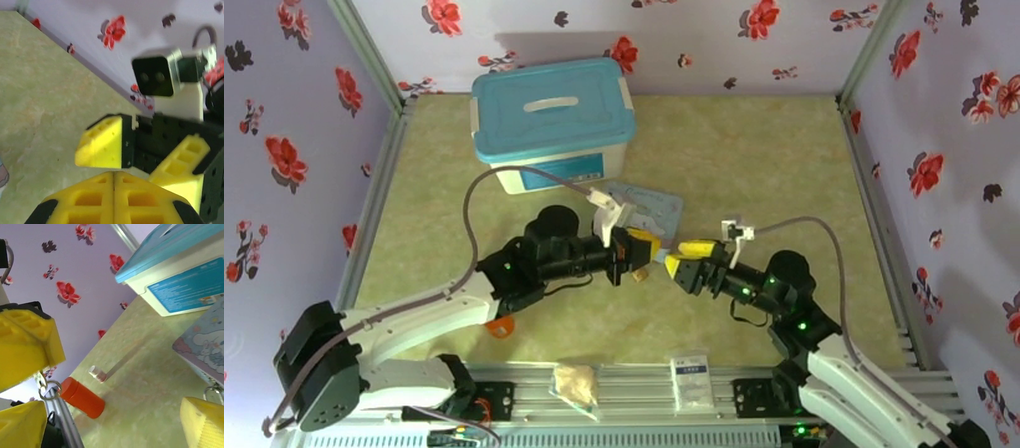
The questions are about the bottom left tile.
- Give me the side offset to the key seen at (213, 388), measured from the fingertips.
1. 137 millimetres to the right
2. 137 millimetres to the left
- 1. 137 millimetres to the right
- Suppose you drive the end effector forward by 56 millimetres. Would you still come up short of the key seen at (213, 388)?
1. Yes
2. No
- 1. Yes
